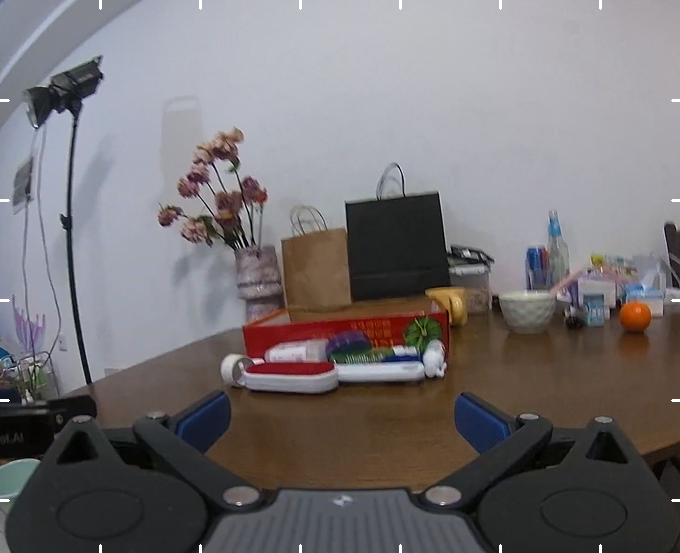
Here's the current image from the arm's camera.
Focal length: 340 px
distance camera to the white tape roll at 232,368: 44 centimeters
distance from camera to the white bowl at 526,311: 55 centimeters
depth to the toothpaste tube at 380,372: 40 centimeters
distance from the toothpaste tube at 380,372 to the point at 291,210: 75 centimeters
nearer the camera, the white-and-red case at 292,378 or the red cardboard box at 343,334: The white-and-red case
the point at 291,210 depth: 105 centimeters
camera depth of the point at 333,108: 101 centimeters
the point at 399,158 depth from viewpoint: 97 centimeters
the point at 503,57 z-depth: 87 centimeters
